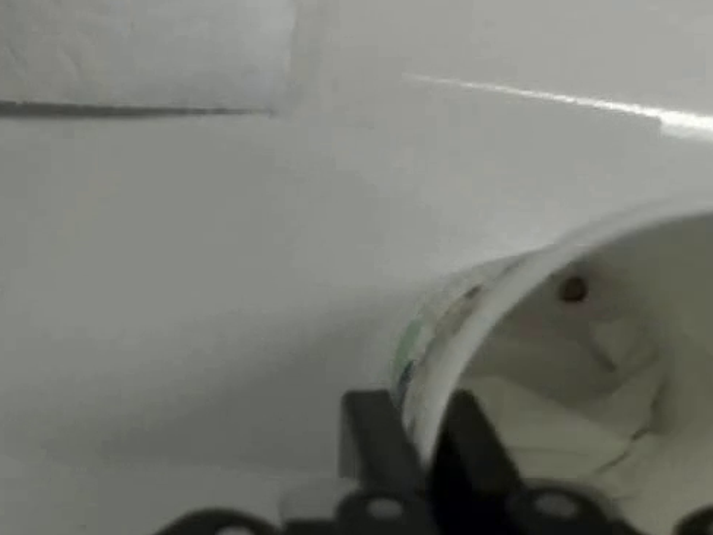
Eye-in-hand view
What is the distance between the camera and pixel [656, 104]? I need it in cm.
25.5 cm

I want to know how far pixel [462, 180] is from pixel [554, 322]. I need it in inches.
1.5 in

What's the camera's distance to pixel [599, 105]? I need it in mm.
253 mm

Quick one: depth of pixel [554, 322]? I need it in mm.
248 mm

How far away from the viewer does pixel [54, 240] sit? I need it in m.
0.238 m

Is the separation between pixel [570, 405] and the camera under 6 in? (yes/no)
no

